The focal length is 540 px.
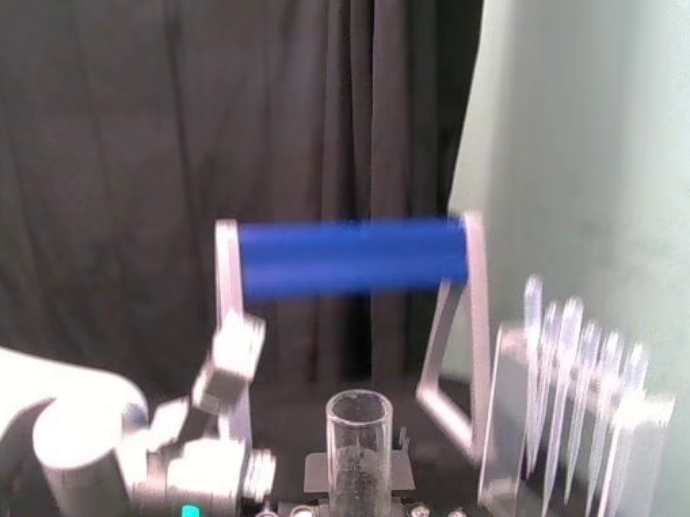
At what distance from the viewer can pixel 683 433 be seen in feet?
2.552

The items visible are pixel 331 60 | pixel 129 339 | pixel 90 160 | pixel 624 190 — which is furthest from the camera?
pixel 129 339

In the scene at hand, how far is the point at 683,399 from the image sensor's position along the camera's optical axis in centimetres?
77.4

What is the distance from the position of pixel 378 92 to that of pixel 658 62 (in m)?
0.398

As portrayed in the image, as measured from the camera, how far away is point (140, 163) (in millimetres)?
1051

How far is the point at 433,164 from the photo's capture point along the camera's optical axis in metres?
0.910

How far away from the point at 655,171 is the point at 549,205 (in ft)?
0.835

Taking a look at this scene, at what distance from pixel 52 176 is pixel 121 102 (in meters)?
0.201

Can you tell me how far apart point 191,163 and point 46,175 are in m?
0.282

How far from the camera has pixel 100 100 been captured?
1.021m

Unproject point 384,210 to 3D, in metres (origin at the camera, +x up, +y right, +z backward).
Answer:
(0.077, 0.063, -0.875)

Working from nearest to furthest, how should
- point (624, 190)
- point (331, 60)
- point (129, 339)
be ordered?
1. point (624, 190)
2. point (331, 60)
3. point (129, 339)

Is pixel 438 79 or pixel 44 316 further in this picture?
pixel 44 316

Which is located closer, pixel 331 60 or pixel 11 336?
pixel 331 60

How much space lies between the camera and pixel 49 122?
39.94 inches

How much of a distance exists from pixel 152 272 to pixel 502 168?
788 millimetres

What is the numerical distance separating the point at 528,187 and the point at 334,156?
416 millimetres

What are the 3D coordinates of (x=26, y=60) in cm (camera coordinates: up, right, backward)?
(37.5, -60.1, -99.4)

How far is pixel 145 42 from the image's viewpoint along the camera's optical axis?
3.333ft

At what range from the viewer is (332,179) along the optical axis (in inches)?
38.90

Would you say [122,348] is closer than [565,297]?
No

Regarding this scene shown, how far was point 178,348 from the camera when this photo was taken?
1.153 metres

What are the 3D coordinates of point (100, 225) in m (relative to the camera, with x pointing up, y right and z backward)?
(0.067, -0.493, -1.062)
